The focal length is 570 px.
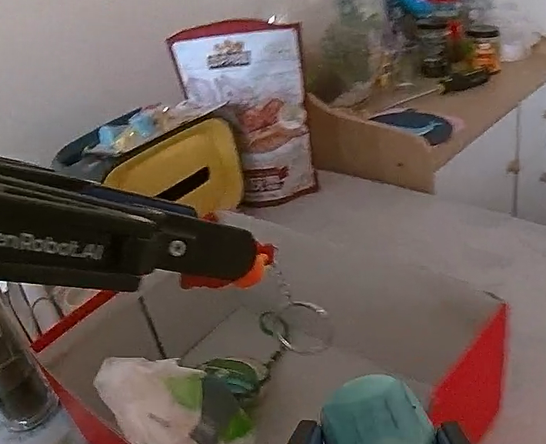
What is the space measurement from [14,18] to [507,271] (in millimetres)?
625

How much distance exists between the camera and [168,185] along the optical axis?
61.4cm

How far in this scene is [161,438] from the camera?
0.330 m

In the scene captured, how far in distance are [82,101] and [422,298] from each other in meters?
0.524

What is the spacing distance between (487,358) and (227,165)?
408 mm

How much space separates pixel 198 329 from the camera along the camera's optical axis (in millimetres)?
523

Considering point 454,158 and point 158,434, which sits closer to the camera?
point 158,434

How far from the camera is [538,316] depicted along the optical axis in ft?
1.522

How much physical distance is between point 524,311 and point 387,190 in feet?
0.886

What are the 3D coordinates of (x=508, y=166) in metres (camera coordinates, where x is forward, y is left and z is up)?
(0.876, -0.376, 0.097)

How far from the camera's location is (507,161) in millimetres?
871

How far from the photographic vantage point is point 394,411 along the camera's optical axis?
0.127 m

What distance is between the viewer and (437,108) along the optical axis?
2.742 feet

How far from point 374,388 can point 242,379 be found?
0.287 metres

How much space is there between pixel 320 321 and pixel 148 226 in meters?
0.356

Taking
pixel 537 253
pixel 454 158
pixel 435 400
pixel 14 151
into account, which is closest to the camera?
pixel 435 400

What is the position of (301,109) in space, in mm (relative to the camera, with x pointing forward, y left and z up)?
(666, -30, 131)

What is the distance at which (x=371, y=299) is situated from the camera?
0.425 metres

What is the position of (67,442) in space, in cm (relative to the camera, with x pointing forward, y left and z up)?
(45.0, 18.4, -18.1)

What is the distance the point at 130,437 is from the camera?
324mm

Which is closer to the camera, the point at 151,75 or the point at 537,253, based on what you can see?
the point at 537,253

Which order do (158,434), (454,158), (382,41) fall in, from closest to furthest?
1. (158,434)
2. (454,158)
3. (382,41)

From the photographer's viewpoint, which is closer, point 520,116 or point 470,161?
point 470,161
